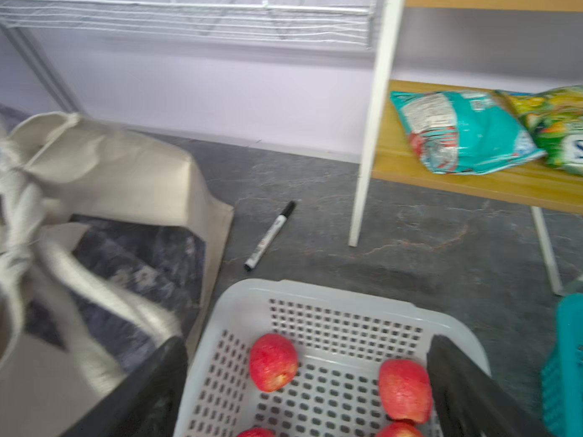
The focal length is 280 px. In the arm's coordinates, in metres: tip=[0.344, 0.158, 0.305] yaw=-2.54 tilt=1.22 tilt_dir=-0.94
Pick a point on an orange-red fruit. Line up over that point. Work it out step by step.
Orange-red fruit: pixel (404, 387)
Spot straight below the gripper: (324, 434)
Error right in the picture ≈ 0.081 m
Error up in the picture ≈ 0.030 m
Picture right, in the arm's axes = (cos(yaw), sin(yaw)) = (cos(-2.54), sin(-2.54)) = (-0.824, -0.566)
Picture up, in the arm's axes = (-sin(yaw), cos(yaw)) = (0.566, -0.824)
Move = error right × picture right + error up × picture up = 0.081 × (-0.824, -0.566) + 0.030 × (0.566, -0.824) = (-0.050, -0.071) m
Goal = tip + move = (0.344, 0.158) + (-0.050, -0.071) = (0.294, 0.087) m
Distance to move = √((-0.050)² + (-0.071)²) = 0.087 m
Lined up to begin with (within 0.02 m)? 0.087 ≥ 0.02, so no
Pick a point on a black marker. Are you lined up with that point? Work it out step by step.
Black marker: pixel (283, 215)
Spot straight below the gripper: (324, 434)
Error right in the picture ≈ -0.056 m
Error up in the picture ≈ 0.276 m
Picture right, in the arm's axes = (cos(yaw), sin(yaw)) = (cos(-2.54), sin(-2.54)) = (-0.824, -0.566)
Picture up, in the arm's axes = (-sin(yaw), cos(yaw)) = (0.566, -0.824)
Move = error right × picture right + error up × picture up = -0.056 × (-0.824, -0.566) + 0.276 × (0.566, -0.824) = (0.202, -0.196) m
Goal = tip + move = (0.344, 0.158) + (0.202, -0.196) = (0.546, -0.038) m
Distance to move = √(0.202² + (-0.196)²) = 0.281 m
Lined up (within 0.02 m)? 0.281 ≥ 0.02, so no
